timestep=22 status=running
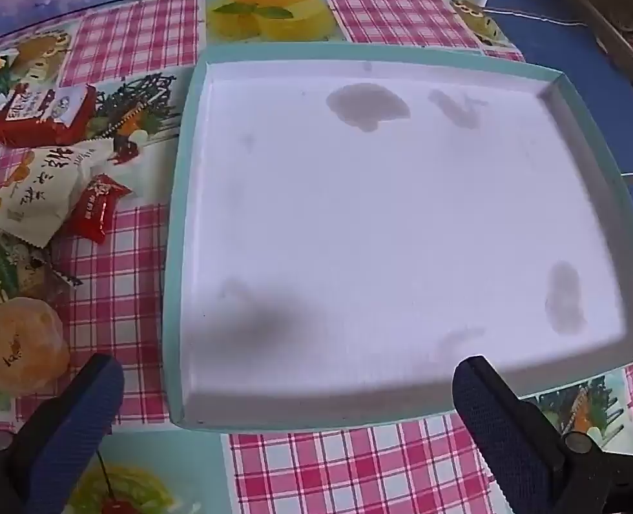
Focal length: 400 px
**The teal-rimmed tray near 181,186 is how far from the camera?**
approximately 200 mm

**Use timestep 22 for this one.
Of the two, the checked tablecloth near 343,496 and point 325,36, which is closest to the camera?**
the checked tablecloth near 343,496

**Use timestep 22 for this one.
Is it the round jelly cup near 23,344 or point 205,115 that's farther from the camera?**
point 205,115

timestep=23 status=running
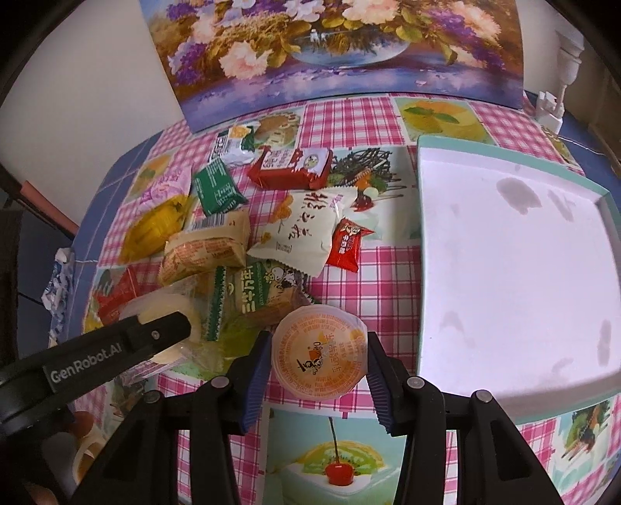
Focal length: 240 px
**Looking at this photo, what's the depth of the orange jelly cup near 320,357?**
approximately 110 mm

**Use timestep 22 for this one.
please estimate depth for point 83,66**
approximately 271 mm

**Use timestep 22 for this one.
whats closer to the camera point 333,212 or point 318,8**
point 333,212

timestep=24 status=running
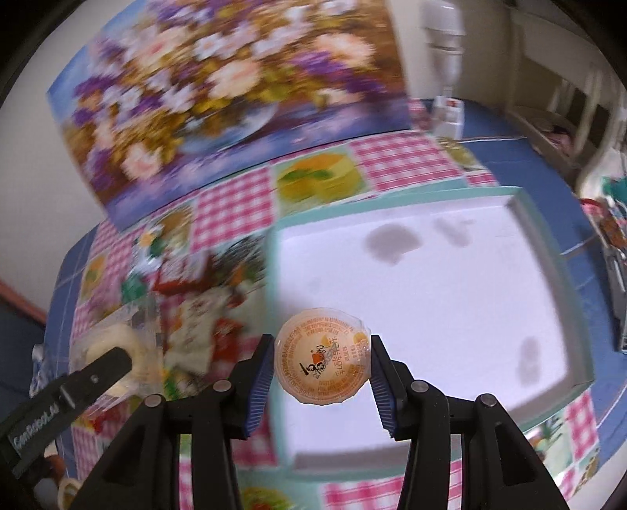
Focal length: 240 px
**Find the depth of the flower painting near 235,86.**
approximately 248 mm

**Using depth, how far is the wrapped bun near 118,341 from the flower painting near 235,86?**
approximately 340 mm

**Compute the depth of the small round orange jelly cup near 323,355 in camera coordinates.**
approximately 111 mm

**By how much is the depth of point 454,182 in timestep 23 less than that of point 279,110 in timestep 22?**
68 mm

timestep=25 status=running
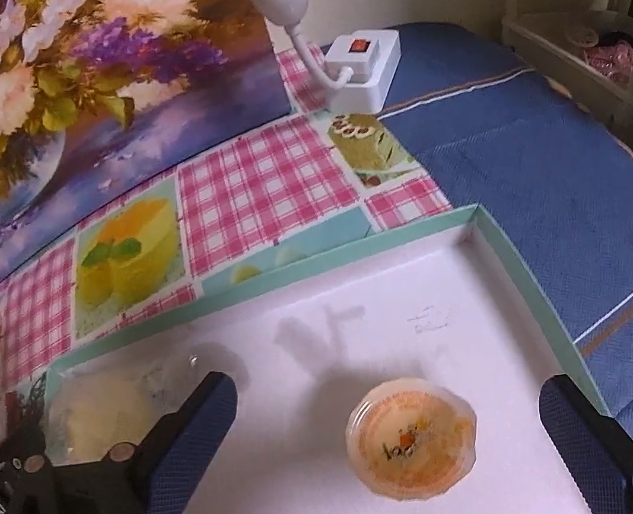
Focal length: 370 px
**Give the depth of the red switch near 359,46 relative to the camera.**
approximately 265 mm

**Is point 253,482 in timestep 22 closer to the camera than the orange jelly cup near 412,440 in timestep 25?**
no

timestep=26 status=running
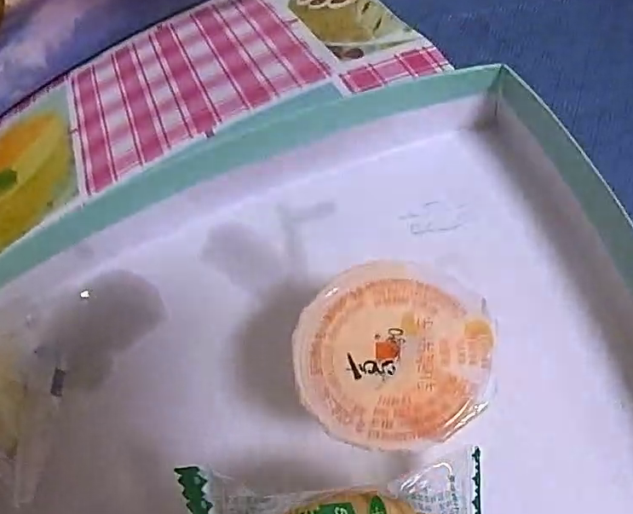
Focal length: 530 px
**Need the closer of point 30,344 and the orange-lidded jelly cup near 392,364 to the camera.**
the orange-lidded jelly cup near 392,364

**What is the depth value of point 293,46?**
approximately 259 mm

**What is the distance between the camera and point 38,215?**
approximately 237 mm

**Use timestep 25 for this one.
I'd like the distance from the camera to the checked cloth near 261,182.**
approximately 273 mm

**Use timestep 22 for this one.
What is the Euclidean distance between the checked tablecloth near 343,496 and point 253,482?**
approximately 44 mm

